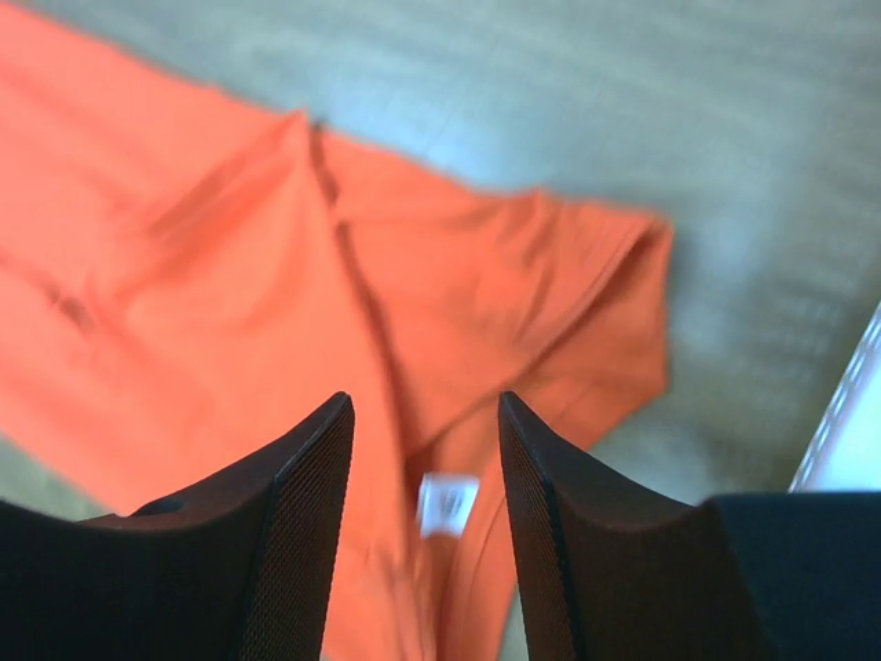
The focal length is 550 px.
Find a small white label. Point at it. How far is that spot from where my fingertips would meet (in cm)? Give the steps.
Where the fingertips would meet: at (424, 405), depth ≈ 14.9 cm
Small white label: at (448, 503), depth ≈ 23.4 cm
Forward = object depth - fingertip depth = 23.4 - 14.9 = 8.5 cm
Right of the fingertips ≈ 0.7 cm
Down from the fingertips ≈ 5.3 cm
Distance = √(forward² + right² + down²) = √(8.5² + 0.7² + 5.3²) = 10.0 cm
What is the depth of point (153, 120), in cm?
26.0
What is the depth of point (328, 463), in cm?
11.8
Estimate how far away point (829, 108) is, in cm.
17.5
